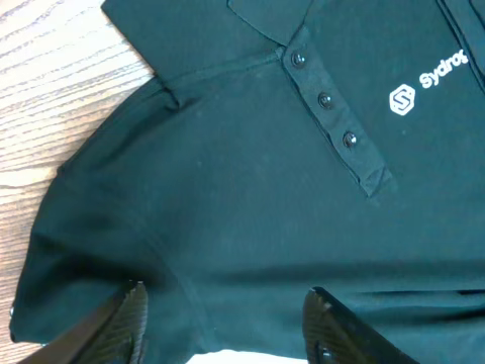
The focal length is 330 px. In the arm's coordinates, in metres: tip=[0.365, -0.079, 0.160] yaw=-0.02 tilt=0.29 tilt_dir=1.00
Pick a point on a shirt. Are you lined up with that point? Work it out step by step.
Shirt: pixel (321, 157)
Going straight down, the gripper lands at: (192, 181)
Gap right in the picture ≈ 0.107 m
Gap up in the picture ≈ 0.018 m
Picture right, in the arm's axes = (cos(yaw), sin(yaw)) = (cos(-0.02), sin(-0.02)) = (1.000, -0.020)
Picture up, in the arm's axes = (-sin(yaw), cos(yaw)) = (0.020, 1.000)
Move = gap right × picture right + gap up × picture up = 0.107 × (1.000, -0.020) + 0.018 × (0.020, 1.000) = (0.107, 0.016) m
New position = tip + move = (0.365, -0.079) + (0.107, 0.016) = (0.472, -0.063) m
Distance to move = √(0.107² + 0.016²) = 0.108 m
Lined up (within 0.02 m)? 0.108 ≥ 0.02, so no
